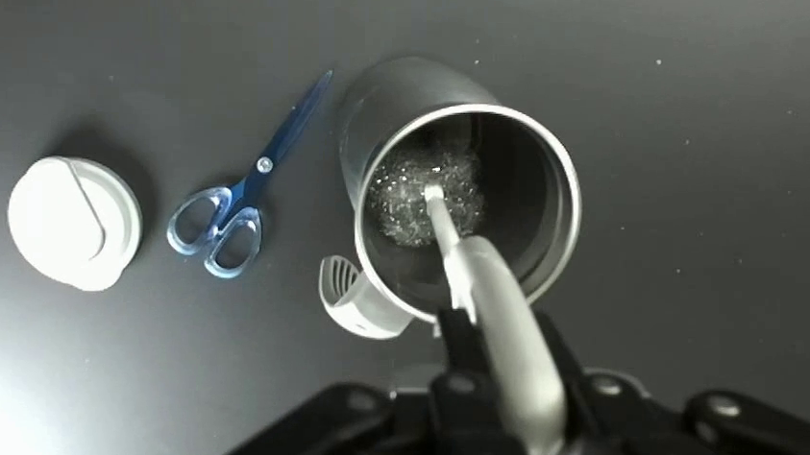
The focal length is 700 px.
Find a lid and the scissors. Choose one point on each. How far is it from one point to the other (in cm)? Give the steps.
Lid: at (72, 209), depth ≈ 47.2 cm
Scissors: at (234, 211), depth ≈ 48.9 cm
Gap across the image ≈ 10.5 cm
Depth gap = 48.9 - 47.2 = 1.7 cm
Distance = √(gap across the image² + depth gap²) = √(10.5² + 1.7²) = 10.6 cm
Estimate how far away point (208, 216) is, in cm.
49.2
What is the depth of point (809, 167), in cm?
50.0
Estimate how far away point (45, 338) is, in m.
0.523
